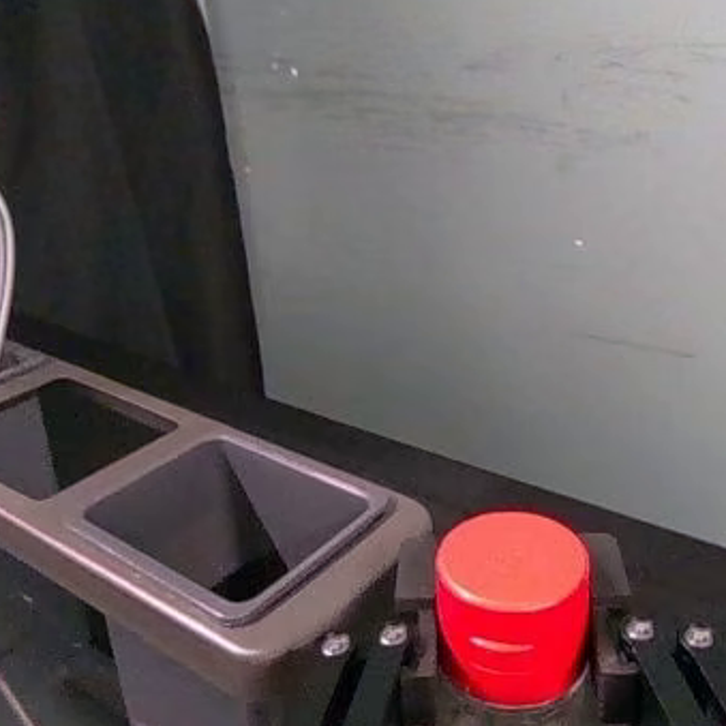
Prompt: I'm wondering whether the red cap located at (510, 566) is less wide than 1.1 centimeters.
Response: No.

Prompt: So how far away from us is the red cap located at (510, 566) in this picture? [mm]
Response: About 131 millimeters from the camera.

